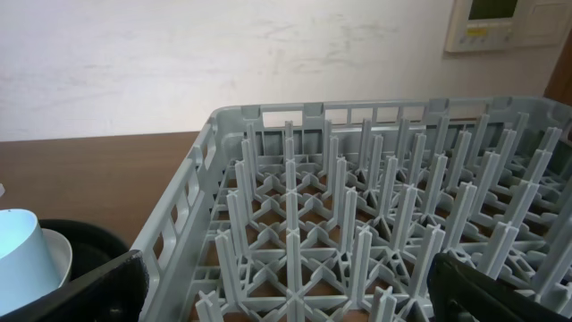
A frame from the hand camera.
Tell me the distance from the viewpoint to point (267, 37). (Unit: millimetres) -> 544 millimetres.
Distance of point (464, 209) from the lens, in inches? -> 10.7 inches.
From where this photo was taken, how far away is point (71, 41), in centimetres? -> 53.6 centimetres.
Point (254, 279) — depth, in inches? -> 10.6 inches.
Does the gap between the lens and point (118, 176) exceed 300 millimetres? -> Yes.
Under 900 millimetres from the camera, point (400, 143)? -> Yes.
